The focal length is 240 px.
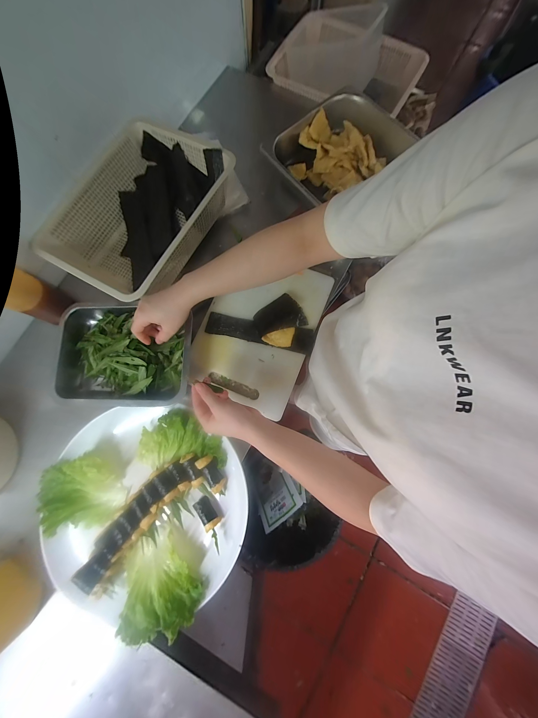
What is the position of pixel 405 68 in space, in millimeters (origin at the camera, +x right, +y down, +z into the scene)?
(358, -759, 621)

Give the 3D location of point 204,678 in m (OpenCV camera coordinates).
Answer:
(-0.113, 0.561, 0.417)

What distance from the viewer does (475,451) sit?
0.546ft

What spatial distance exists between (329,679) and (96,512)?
4.685 ft

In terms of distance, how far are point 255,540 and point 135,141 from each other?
3.749 feet

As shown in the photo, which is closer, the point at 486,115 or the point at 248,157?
the point at 486,115

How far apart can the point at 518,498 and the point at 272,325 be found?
0.379 meters

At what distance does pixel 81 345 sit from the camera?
461 millimetres

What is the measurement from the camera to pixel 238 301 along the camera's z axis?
1.556 feet

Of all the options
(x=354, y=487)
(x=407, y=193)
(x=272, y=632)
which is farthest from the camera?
(x=272, y=632)

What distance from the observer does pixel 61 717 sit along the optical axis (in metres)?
0.406

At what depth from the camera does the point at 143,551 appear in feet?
1.315

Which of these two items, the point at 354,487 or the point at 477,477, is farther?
the point at 354,487

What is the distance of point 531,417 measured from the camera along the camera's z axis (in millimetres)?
144

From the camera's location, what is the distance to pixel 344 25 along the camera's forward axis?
1.967 ft

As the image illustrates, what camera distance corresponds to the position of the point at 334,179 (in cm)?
52.5

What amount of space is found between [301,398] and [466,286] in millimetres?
341

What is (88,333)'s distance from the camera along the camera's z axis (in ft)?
1.498

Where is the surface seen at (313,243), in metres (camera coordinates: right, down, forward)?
(0.059, -0.152, 0.311)

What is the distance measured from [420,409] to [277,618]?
4.755 feet

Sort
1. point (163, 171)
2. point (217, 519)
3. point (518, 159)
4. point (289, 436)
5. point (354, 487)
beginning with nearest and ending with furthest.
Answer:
point (518, 159), point (354, 487), point (289, 436), point (217, 519), point (163, 171)

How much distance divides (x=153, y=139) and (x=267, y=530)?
1125mm

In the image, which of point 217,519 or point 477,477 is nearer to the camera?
point 477,477
